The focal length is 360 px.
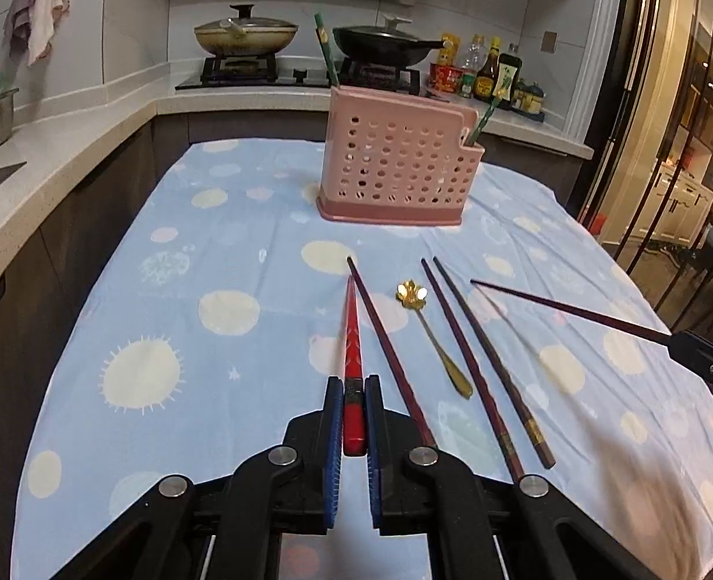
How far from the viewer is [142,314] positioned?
25.1 centimetres

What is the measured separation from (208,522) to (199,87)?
37.99 inches

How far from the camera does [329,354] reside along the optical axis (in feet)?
0.84

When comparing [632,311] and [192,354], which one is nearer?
[192,354]

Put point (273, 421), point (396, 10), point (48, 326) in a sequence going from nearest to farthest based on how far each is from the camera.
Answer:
point (273, 421) < point (48, 326) < point (396, 10)

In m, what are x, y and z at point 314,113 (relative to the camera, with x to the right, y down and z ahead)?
(-0.100, -0.420, 0.779)

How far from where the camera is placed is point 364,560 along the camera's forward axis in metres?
0.15

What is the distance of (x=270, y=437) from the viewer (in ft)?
0.65

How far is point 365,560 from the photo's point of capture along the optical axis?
5.84 inches

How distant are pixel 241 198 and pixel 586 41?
4.275 feet

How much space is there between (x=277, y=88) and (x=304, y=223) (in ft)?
1.94

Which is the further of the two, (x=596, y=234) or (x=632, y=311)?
(x=596, y=234)

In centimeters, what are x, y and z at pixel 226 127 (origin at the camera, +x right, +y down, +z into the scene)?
(-31.0, -38.8, 75.5)

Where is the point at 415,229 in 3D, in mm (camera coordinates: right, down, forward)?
(70, -71, 417)

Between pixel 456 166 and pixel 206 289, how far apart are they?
0.991 feet

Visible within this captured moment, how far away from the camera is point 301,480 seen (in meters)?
0.07

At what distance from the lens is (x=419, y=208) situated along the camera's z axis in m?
0.42

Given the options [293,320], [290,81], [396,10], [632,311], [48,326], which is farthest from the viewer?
[396,10]

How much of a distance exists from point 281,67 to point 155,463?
135.0 cm

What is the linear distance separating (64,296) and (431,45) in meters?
0.93

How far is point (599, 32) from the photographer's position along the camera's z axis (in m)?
0.77

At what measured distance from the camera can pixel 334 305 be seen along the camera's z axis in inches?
11.59

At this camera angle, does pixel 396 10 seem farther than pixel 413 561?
Yes
